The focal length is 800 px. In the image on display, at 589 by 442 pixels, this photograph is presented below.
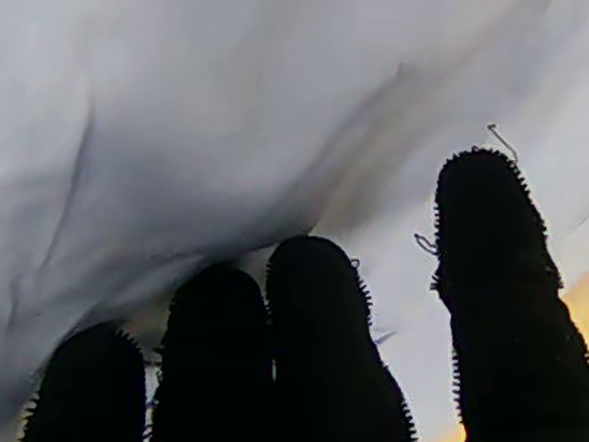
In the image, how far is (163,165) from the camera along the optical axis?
0.417ft

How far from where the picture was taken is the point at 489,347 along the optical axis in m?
0.106

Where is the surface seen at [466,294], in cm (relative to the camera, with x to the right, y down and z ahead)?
(2.5, 1.0, 11.3)

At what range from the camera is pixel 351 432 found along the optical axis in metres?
0.106

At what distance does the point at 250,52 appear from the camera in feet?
0.421

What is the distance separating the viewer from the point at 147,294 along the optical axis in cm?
13.8

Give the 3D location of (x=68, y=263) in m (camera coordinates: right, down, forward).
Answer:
(-0.034, 0.006, 0.127)

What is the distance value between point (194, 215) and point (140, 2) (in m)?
0.037

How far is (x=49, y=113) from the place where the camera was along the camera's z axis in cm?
11.3

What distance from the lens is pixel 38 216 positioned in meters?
0.120

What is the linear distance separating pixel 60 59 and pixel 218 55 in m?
0.024

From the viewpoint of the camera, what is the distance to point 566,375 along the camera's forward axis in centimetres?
10.1

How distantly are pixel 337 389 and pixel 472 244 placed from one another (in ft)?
0.094

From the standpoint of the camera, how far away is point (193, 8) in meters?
0.119

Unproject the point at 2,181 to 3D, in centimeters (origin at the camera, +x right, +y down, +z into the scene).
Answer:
(-4.0, -0.6, 11.4)
